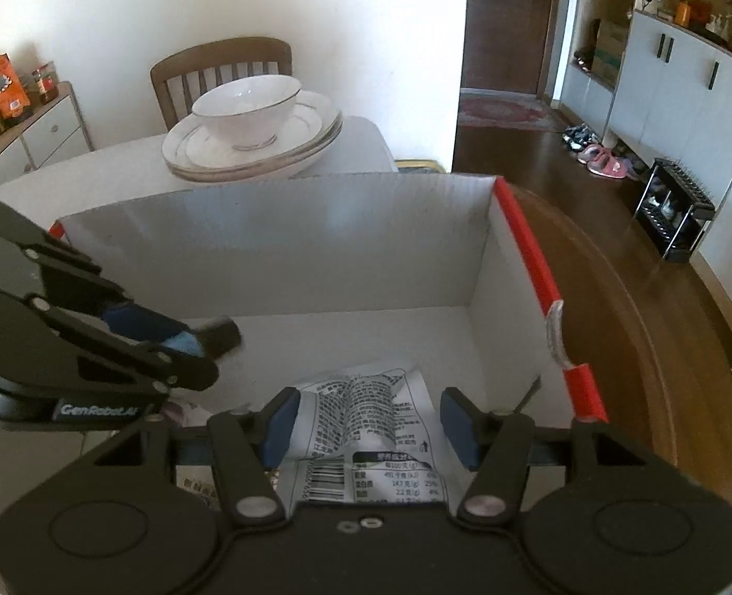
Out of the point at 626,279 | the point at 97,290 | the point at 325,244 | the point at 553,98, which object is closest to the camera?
the point at 97,290

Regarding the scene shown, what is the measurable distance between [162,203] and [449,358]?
7.85 inches

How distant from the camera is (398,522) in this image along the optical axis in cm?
5.3

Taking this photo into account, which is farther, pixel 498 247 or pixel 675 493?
pixel 498 247

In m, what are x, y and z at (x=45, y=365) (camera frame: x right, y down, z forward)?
(-0.091, 0.019, 0.081)

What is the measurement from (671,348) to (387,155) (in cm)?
130.7

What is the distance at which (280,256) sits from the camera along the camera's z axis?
230 millimetres

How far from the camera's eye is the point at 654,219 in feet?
4.723

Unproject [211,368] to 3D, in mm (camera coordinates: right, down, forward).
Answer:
(-80, 36, 187)

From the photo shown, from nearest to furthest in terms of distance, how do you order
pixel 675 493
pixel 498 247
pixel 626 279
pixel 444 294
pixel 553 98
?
pixel 675 493
pixel 498 247
pixel 444 294
pixel 626 279
pixel 553 98

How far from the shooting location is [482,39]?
2195 millimetres

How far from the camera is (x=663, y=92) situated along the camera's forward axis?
129.7 cm

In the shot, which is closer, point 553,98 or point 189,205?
point 189,205

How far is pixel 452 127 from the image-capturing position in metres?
1.183

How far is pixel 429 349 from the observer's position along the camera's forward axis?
0.248m

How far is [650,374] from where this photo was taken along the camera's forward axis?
0.191 m

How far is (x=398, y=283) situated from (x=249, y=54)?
977 millimetres

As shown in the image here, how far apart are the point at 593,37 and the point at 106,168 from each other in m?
2.776

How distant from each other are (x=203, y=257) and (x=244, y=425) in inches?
6.37

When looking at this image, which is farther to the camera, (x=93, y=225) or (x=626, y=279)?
(x=626, y=279)

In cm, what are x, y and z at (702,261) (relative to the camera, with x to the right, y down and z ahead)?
(151.5, -17.2, 125.3)

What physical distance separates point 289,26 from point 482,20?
1928 millimetres

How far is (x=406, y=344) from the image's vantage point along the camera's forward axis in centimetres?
25.0
